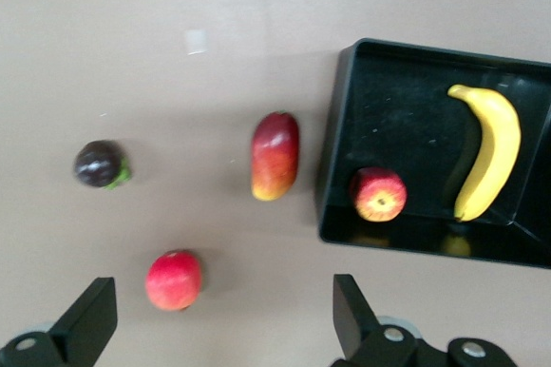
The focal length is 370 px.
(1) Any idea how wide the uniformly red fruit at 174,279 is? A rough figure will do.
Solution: Somewhere near 77 mm.
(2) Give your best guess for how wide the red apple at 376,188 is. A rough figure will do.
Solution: My estimate is 69 mm.
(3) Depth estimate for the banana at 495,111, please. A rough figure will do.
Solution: Somewhere near 462 mm.
